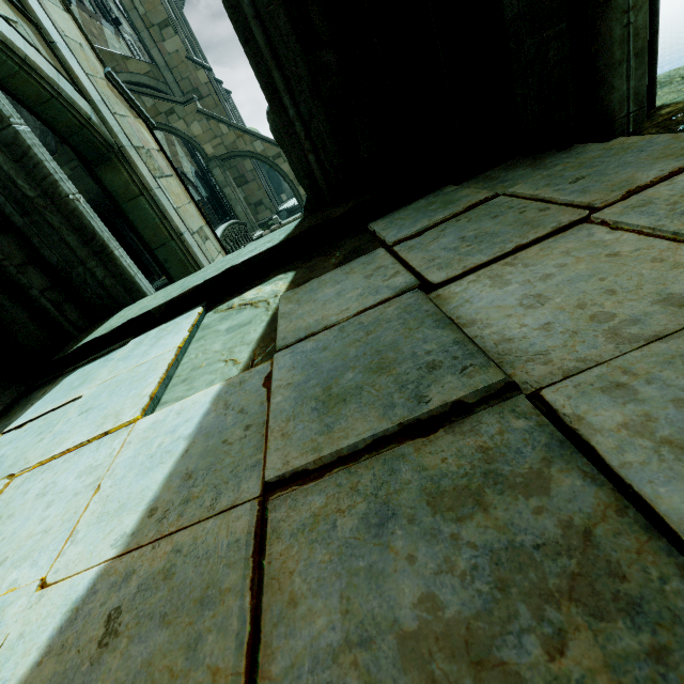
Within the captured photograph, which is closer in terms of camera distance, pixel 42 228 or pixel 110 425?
pixel 110 425

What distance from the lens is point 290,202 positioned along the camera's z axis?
28.3m

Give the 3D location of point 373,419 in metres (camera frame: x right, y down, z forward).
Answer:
(0.10, 0.23, 1.03)

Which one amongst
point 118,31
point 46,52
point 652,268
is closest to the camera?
point 652,268

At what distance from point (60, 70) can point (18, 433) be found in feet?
21.7

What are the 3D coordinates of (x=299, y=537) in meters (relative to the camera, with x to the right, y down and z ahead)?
(-0.11, 0.50, 0.87)

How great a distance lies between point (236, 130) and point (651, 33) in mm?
21424

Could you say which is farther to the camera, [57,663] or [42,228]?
[42,228]

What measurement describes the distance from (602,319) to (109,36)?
35.4m

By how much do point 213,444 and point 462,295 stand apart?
1.19 metres

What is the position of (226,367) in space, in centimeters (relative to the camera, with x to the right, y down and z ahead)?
(-69, 15, 202)

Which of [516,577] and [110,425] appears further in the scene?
[110,425]

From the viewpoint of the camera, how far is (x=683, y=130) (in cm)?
209

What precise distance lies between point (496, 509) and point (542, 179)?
7.06 feet

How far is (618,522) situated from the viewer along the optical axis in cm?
63

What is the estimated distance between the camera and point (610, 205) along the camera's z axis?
155 cm

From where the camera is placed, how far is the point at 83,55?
6.79 m

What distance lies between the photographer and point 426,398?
1014mm

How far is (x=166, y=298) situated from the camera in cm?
340

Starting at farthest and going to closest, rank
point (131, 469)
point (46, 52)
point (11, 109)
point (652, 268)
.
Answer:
point (46, 52), point (11, 109), point (131, 469), point (652, 268)

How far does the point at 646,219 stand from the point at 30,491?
2.99 m

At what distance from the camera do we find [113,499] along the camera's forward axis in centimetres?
130

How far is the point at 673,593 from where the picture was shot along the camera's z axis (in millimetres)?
529
